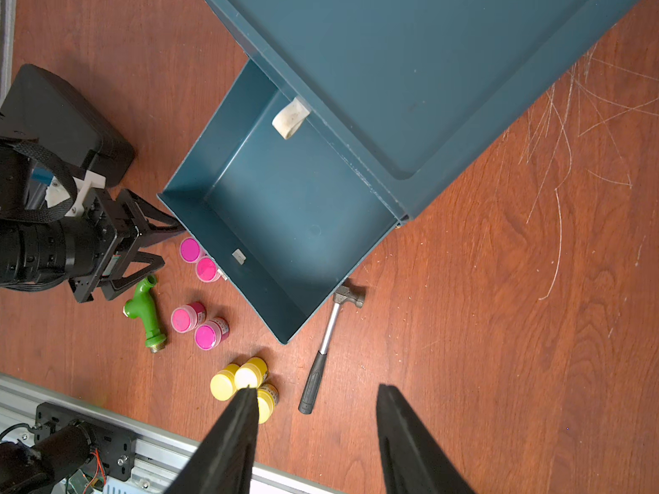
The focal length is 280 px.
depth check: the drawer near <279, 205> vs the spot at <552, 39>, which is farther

the drawer near <279, 205>

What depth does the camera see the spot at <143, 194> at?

16.3 inches

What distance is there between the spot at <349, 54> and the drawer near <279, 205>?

8.4 inches

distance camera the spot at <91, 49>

16.7 inches

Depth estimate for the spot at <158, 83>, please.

15.9 inches

